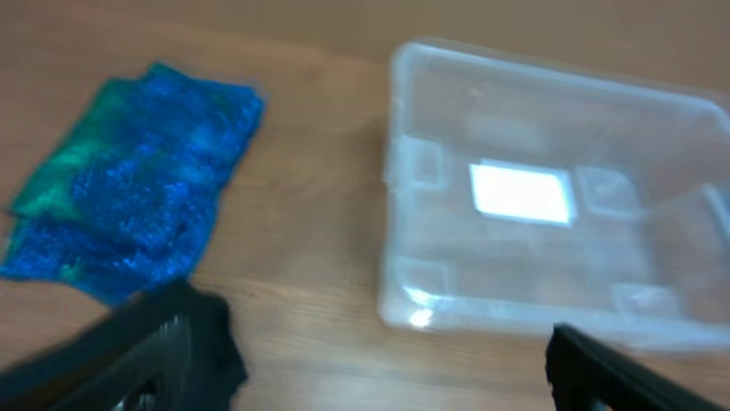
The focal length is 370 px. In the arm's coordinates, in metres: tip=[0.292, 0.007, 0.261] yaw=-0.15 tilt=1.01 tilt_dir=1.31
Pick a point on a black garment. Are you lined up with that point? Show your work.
Black garment: pixel (155, 361)
Where the gripper would land if lowered straight down: (311, 401)
Error right in the image ≈ -0.046 m
Error up in the image ≈ -0.008 m, after correcting for the viewing angle (in raw pixels, the point is above the landing spot)
Image right, in the arm's axes = (cos(yaw), sin(yaw)) = (cos(-0.15), sin(-0.15)) = (0.989, -0.149)
Image up, in the arm's axes = (-sin(yaw), cos(yaw)) = (0.149, 0.989)
Move = error right × image right + error up × image up = -0.046 × (0.989, -0.149) + (-0.008) × (0.149, 0.989) = (-0.047, -0.001) m
Target = tip + move = (0.292, 0.007) + (-0.047, -0.001) = (0.245, 0.006) m
Length of the move = √((-0.047)² + (-0.001)²) = 0.047 m
Lined up (within 0.02 m)? 0.047 ≥ 0.02, so no
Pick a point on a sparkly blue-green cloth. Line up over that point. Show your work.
Sparkly blue-green cloth: pixel (115, 209)
Where the gripper would land if lowered straight down: (311, 401)
Error right in the image ≈ -0.190 m
Error up in the image ≈ 0.146 m
Image right, in the arm's axes = (cos(yaw), sin(yaw)) = (cos(-0.15), sin(-0.15)) = (0.989, -0.149)
Image up, in the arm's axes = (-sin(yaw), cos(yaw)) = (0.149, 0.989)
Move = error right × image right + error up × image up = -0.190 × (0.989, -0.149) + 0.146 × (0.149, 0.989) = (-0.166, 0.173) m
Target = tip + move = (0.292, 0.007) + (-0.166, 0.173) = (0.126, 0.180) m
Length of the move = √((-0.166)² + 0.173²) = 0.240 m
Lined up before moving (within 0.02 m)? 0.240 ≥ 0.02, so no
